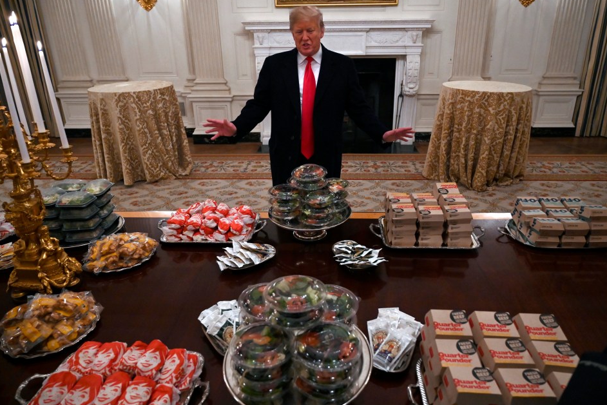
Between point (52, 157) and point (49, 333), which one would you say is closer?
point (49, 333)

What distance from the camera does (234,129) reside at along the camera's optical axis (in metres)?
2.05

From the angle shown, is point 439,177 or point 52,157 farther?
point 52,157

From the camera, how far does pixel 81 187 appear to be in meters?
1.64

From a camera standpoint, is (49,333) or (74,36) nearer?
(49,333)

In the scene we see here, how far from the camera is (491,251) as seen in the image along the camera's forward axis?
149cm

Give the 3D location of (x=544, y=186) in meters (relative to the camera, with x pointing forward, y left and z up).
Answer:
(3.87, -2.26, 0.15)

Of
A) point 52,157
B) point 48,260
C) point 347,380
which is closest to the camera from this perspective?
point 347,380

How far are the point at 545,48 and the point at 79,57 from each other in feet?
20.2

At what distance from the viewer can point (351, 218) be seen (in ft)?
5.69

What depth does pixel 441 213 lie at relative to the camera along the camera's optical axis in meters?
1.43

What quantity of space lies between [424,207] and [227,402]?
36.7 inches

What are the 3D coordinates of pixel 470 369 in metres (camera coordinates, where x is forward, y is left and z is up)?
(0.79, -0.32, -0.32)

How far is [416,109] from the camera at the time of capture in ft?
18.0

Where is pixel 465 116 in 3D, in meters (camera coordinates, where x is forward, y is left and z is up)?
(3.71, -1.46, 0.77)

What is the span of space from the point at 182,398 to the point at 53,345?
0.41 m

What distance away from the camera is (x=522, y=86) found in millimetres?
3949

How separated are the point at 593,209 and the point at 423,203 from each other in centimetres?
58

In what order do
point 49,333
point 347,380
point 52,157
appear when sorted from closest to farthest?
point 347,380
point 49,333
point 52,157

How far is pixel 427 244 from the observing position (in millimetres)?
1466

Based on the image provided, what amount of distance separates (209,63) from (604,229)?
4.93 meters

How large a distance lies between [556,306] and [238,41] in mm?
5037

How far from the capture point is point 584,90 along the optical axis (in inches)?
213
